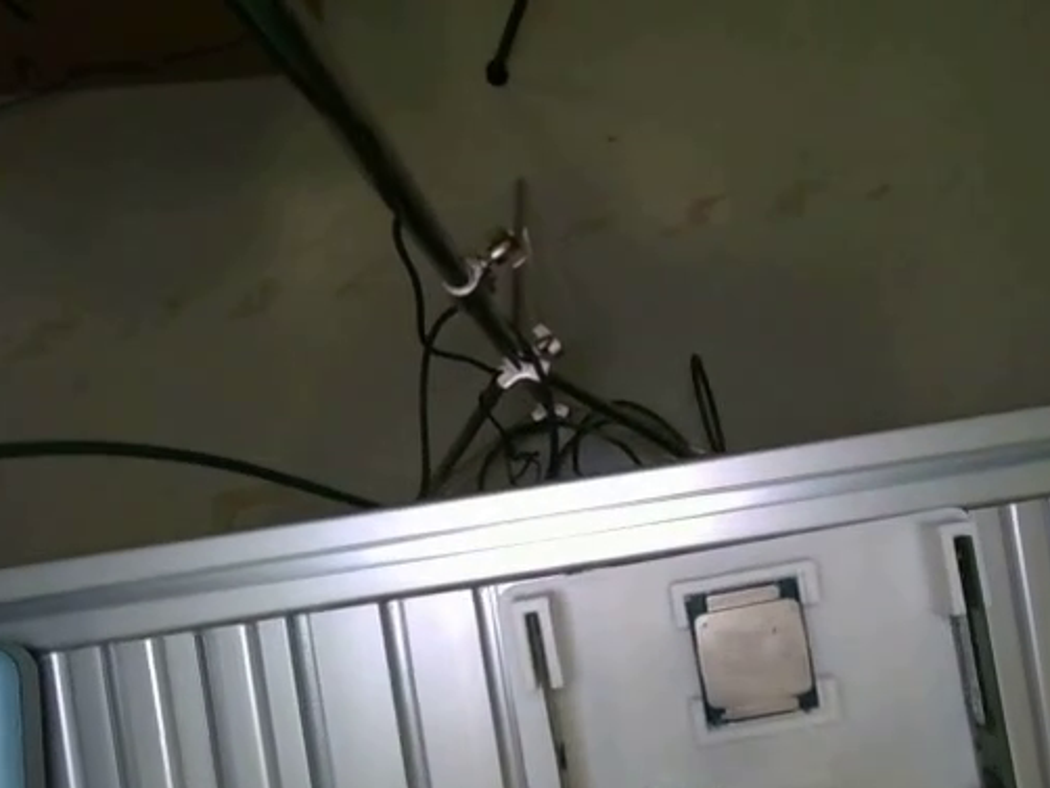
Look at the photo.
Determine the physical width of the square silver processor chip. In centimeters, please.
4.2
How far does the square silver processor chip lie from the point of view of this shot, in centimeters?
31.5
